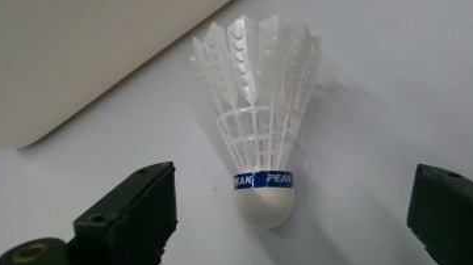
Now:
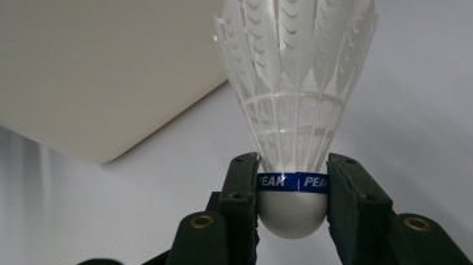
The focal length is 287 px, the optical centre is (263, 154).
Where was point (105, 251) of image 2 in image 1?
hidden
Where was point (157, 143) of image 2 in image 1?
[84, 123]
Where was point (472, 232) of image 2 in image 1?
hidden
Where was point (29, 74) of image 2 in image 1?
out of view
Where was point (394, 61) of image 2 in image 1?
[357, 18]
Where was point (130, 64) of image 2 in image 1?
[24, 17]
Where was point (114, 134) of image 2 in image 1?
[23, 111]
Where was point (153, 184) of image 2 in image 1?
[76, 171]
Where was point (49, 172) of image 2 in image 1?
out of view
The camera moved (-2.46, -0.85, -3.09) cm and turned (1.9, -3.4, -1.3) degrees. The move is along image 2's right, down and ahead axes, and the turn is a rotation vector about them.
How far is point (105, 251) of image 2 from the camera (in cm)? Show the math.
Same point in image 1: hidden, so can't triangulate
Depth ≈ 20.3 cm
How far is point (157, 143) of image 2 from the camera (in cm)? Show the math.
Same point in image 1: (84, 123)
Lens distortion: small
With the camera's turn undone = (84, 123) rotated by (-1.9, 3.4, 1.3) degrees = (108, 130)
Parallax in x = 108 − 157 = -49 px
Pixels from centre = 108 − 263 = -155 px
Depth = (focal length × move right − pixels from centre × move ahead) / parallax = (287 × (-2.46) − (-155) × (-3.09)) / (-49) = (-706.02 − 478.95) / (-49) = -1184.97 / (-49) = 24.2 cm
